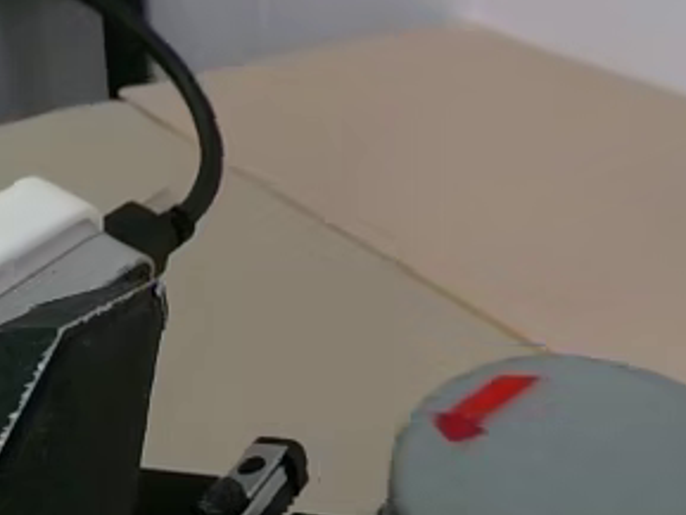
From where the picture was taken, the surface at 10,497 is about 65 mm away.
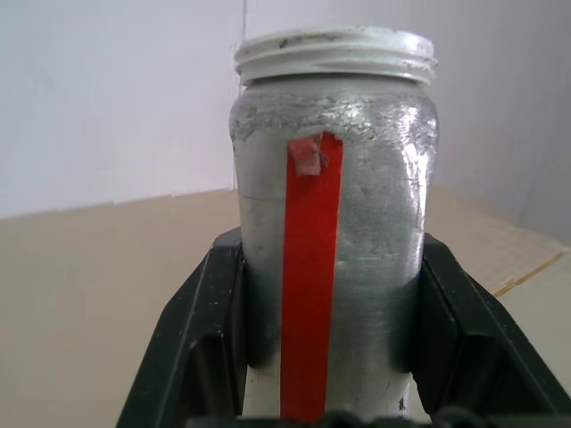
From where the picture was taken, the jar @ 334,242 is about 62 mm away.
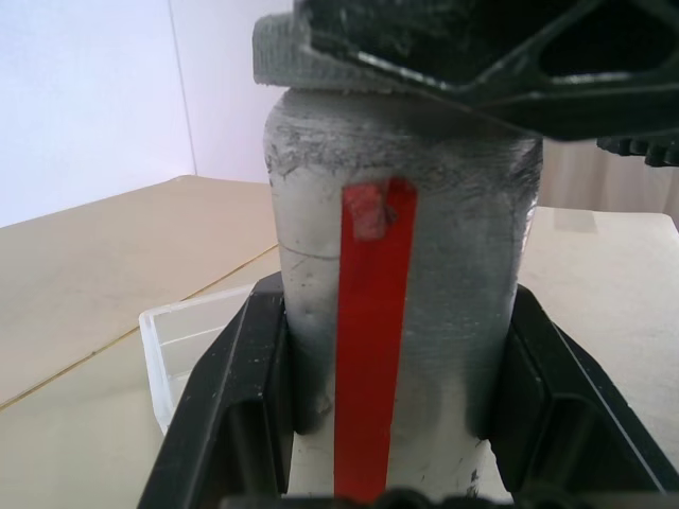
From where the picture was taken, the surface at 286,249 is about 65 mm away.
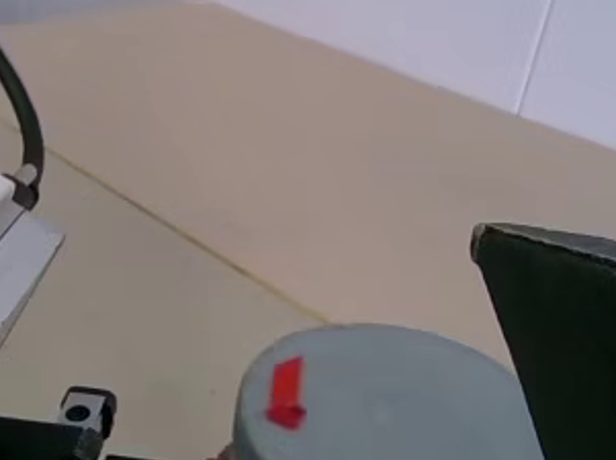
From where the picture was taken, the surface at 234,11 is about 945 mm away.
